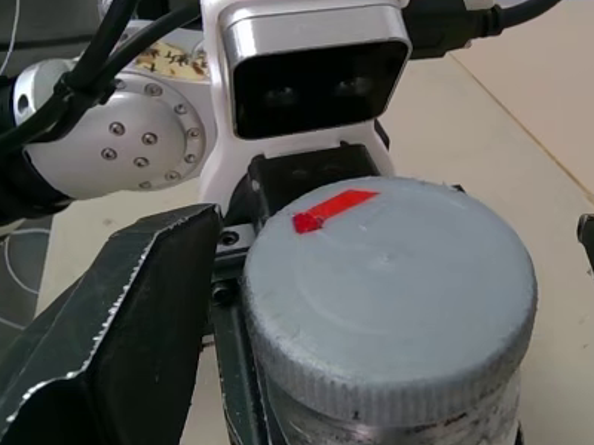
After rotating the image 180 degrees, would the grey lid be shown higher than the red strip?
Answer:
yes
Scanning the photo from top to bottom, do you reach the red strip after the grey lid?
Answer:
no
